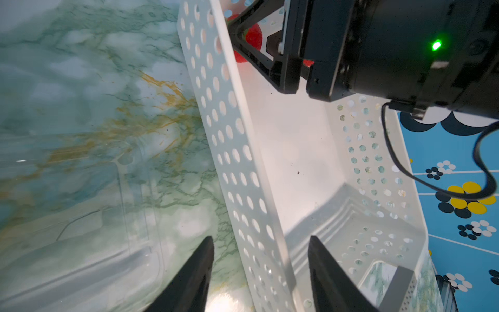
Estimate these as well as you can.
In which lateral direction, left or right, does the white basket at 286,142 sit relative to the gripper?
right
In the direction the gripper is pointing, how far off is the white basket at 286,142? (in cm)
approximately 13.0 cm
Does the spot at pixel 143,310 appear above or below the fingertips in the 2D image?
below
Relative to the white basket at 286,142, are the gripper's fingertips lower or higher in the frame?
lower
